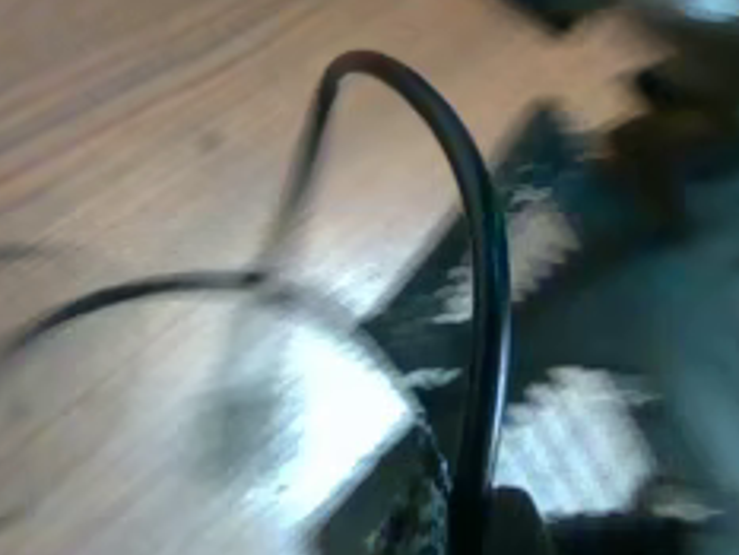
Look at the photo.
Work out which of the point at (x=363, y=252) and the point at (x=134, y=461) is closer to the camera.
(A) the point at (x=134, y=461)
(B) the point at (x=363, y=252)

(A) the point at (x=134, y=461)

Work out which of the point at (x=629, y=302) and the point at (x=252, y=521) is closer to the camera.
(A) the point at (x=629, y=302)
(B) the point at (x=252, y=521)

(A) the point at (x=629, y=302)

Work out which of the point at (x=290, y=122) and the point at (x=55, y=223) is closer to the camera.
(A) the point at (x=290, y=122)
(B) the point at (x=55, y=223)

(B) the point at (x=55, y=223)

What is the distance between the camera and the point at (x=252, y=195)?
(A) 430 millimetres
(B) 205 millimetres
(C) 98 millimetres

(A) 430 millimetres

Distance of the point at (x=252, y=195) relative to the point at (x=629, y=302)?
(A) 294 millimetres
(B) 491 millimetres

(A) 294 millimetres

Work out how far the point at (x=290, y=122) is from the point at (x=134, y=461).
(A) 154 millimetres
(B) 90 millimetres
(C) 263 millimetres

(A) 154 millimetres

